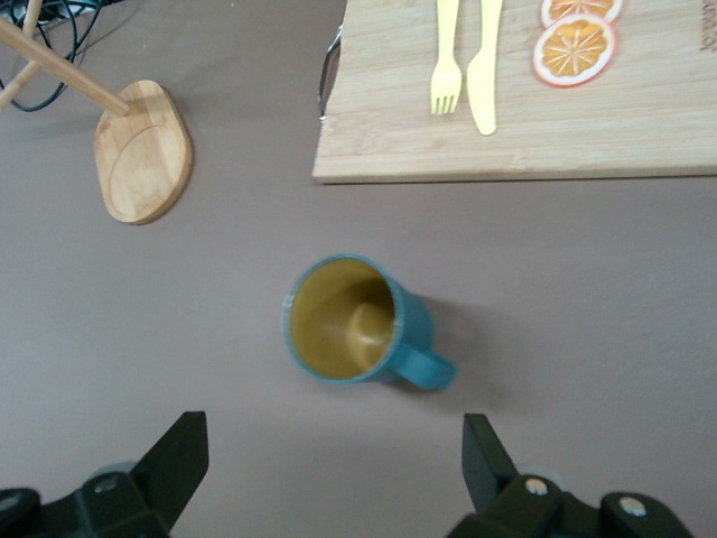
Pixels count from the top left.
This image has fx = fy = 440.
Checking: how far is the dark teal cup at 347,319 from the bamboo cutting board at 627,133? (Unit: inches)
approx. 10 inches
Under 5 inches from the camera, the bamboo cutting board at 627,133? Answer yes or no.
no
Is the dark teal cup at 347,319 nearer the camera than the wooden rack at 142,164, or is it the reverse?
the dark teal cup
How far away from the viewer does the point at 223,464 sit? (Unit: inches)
approx. 15 inches
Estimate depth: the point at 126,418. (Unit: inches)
approx. 18 inches
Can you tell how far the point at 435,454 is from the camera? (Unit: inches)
approx. 13 inches
